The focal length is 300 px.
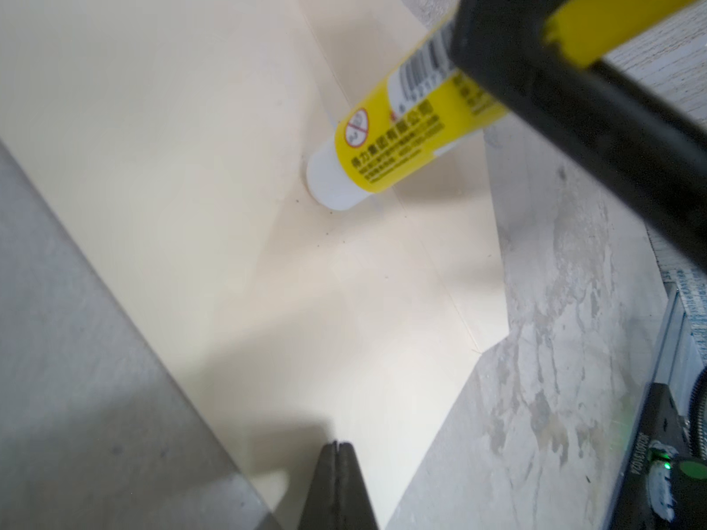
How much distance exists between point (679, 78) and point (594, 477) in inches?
17.58

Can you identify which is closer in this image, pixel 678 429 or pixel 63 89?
pixel 63 89

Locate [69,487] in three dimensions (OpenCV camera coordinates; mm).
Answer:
(-64, 47, 65)

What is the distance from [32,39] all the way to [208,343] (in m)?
0.085

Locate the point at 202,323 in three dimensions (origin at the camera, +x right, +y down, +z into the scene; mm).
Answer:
(-43, 16, 83)

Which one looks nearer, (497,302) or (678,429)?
(497,302)

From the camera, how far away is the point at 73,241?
6.9cm

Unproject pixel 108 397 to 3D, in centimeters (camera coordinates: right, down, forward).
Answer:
(-6.0, 3.0, 7.0)

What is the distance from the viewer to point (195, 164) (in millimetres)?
86

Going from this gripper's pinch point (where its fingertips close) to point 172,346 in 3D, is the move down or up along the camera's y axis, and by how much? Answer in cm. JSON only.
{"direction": "up", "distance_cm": 2.7}

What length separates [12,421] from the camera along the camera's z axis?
2.39 inches

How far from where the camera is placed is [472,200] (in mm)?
175

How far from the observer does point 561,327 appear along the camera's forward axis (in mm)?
216

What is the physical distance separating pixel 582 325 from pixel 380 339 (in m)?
0.202

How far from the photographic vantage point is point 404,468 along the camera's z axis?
0.119 m

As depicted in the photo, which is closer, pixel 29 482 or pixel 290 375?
pixel 29 482

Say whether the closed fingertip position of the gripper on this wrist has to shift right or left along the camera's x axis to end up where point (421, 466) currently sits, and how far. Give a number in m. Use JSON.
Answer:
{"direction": "right", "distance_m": 0.033}

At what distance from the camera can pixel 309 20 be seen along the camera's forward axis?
0.119m

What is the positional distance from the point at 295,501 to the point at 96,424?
0.059 metres

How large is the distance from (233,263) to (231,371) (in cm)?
3.0

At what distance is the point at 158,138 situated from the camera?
8.1cm

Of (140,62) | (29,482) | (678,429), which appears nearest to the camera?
(29,482)

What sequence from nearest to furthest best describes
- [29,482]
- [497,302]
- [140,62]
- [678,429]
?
[29,482] → [140,62] → [497,302] → [678,429]

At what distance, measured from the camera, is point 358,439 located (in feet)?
0.357

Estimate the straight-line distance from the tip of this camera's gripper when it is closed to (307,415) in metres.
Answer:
0.010

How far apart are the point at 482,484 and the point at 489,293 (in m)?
0.087

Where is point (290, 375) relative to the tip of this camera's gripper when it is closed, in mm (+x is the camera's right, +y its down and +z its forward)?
(-15, -14, 1)
